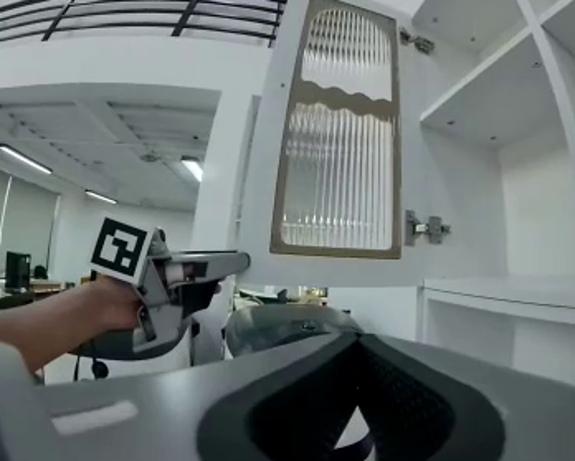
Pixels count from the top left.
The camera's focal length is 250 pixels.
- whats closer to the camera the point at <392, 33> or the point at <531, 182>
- The point at <531, 182>.
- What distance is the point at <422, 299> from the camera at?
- 14.9 inches.
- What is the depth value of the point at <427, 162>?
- 15.8 inches.
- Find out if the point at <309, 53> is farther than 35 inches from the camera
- No.
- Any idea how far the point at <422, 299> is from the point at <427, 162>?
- 10.0 inches.
